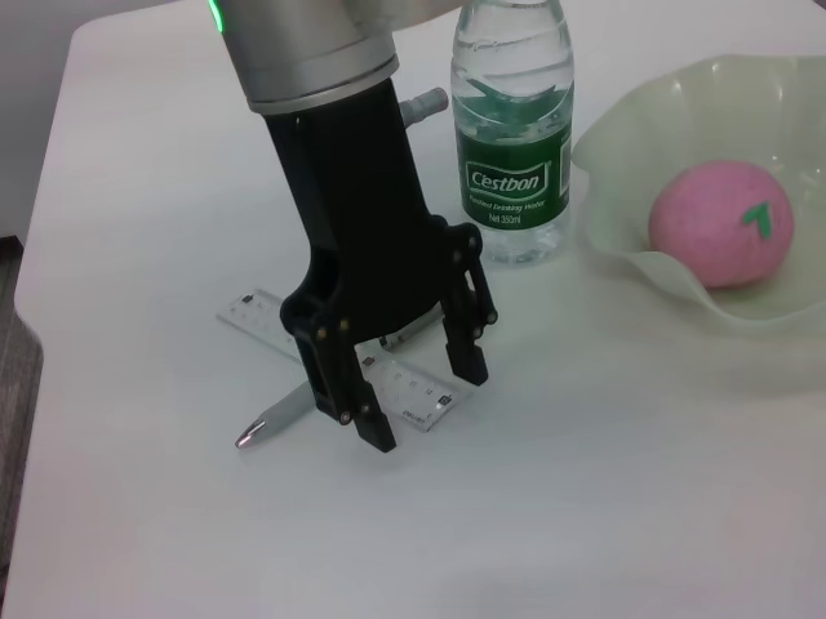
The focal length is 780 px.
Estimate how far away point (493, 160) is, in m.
0.38
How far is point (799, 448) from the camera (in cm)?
33.6
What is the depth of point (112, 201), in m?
0.52
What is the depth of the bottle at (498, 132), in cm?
38.0
